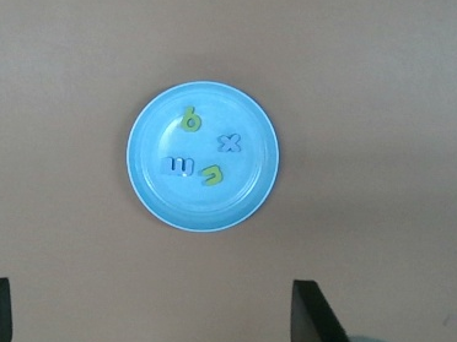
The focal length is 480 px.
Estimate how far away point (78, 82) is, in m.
0.644
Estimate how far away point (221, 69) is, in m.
0.645
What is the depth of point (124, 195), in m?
0.653
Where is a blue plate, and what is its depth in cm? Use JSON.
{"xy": [152, 197], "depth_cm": 63.9}
